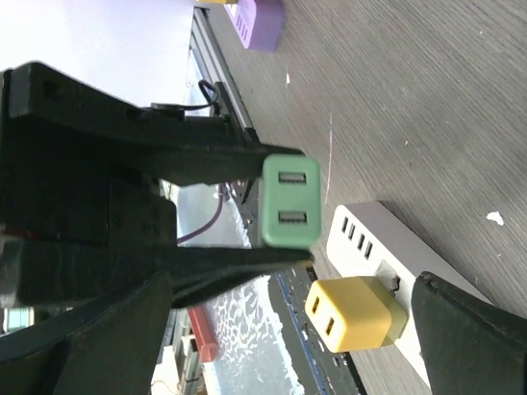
Operator: Suppose the white power strip @ column 365, row 243 gets nudged to the left in the picture; would it end up more centred? Answer in JSON.
Robot: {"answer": "yes"}
Operator: If this photo were turned upside down, which would then appear higher in it: the glossy yellow plug @ column 355, row 313 or the white power strip @ column 365, row 243? Answer in JSON.
Robot: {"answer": "the glossy yellow plug"}
